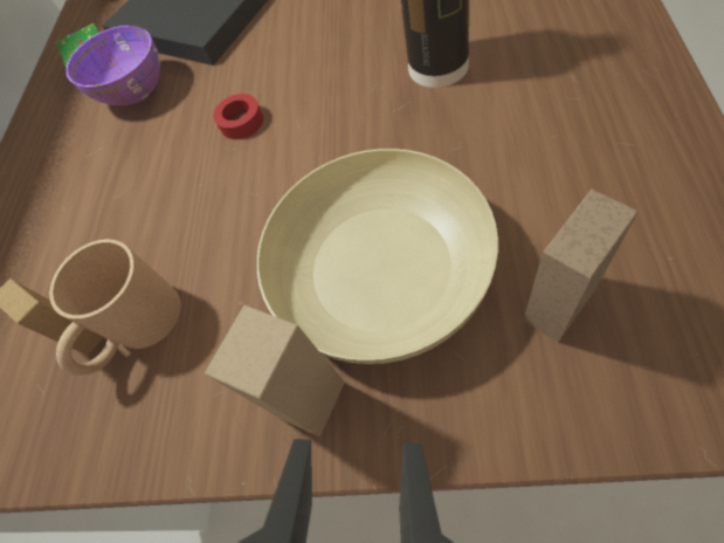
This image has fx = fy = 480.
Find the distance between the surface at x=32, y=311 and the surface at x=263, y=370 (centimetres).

23.2

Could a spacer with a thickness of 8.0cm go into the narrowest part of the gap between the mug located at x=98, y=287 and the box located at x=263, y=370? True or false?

true

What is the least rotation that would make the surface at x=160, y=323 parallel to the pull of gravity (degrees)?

3

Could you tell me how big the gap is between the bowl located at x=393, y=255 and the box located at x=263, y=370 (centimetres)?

0.6

